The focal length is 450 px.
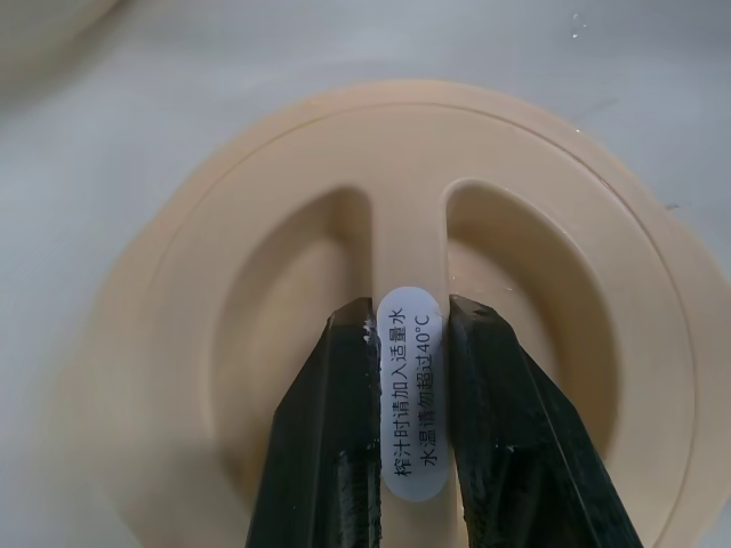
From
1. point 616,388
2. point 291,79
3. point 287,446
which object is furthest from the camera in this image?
point 291,79

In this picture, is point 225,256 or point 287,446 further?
point 225,256

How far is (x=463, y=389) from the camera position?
75mm

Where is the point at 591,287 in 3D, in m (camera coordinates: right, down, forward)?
(0.050, 0.002, 0.099)

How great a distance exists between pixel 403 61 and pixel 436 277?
64 millimetres

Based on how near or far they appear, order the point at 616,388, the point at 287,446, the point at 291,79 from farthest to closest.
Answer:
the point at 291,79, the point at 616,388, the point at 287,446

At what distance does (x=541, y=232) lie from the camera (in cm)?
10.4

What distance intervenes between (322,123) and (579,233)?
0.07 m

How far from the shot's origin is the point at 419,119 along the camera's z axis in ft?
0.36

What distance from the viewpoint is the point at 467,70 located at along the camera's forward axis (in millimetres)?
119

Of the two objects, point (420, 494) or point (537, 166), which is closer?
point (420, 494)

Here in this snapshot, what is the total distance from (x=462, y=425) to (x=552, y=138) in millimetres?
76

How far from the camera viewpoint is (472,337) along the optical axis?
0.08 m

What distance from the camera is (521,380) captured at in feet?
0.22

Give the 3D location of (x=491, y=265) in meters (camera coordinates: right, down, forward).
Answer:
(0.031, -0.003, 0.112)

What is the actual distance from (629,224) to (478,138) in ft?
0.13

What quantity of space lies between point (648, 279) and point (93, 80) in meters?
0.15

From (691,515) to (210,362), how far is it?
0.10 metres

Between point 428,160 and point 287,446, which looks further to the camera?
point 428,160

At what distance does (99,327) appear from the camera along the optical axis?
98 millimetres

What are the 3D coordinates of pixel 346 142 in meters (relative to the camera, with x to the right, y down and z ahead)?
(-0.004, -0.032, 0.106)

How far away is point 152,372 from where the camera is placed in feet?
0.31

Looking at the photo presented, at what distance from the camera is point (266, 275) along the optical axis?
0.11 metres
